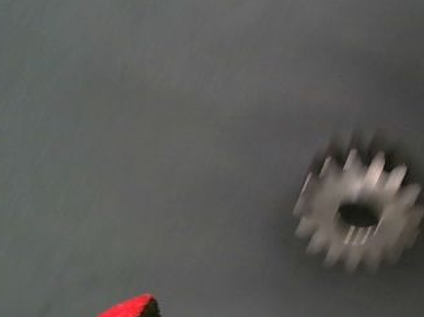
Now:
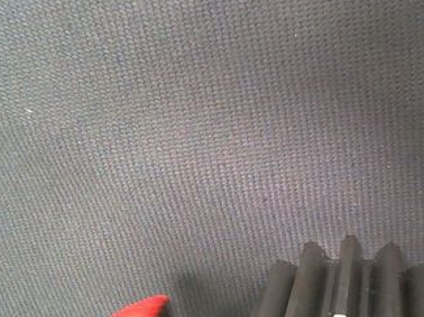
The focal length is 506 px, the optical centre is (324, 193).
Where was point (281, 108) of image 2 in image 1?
[312, 59]
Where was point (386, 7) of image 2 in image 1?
out of view
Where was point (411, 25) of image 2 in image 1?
[374, 7]
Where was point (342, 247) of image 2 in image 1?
[352, 133]
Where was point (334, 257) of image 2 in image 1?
[348, 141]
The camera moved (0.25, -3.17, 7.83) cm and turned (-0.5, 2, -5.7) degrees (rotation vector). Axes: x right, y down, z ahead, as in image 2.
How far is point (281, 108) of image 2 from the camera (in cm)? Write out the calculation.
In image 1: (312, 59)
Lens distortion: small
With the camera's turn undone = (312, 59) rotated by (0.5, -2, 5.7) degrees = (308, 53)
Parallax in y = 53 - 108 = -55 px
Pixels from centre = 53 - 193 = -140 px
Depth = (focal length * move down - pixels from centre * move ahead) / parallax = (506 * (-3.17) - (-140) * 7.83) / (-55) = (-1604.02 - (-1096.2)) / (-55) = -507.82 / (-55) = 9.2 cm
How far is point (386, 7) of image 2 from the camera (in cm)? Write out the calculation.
In image 1: out of view, so can't triangulate
Depth ~ 7.8 cm
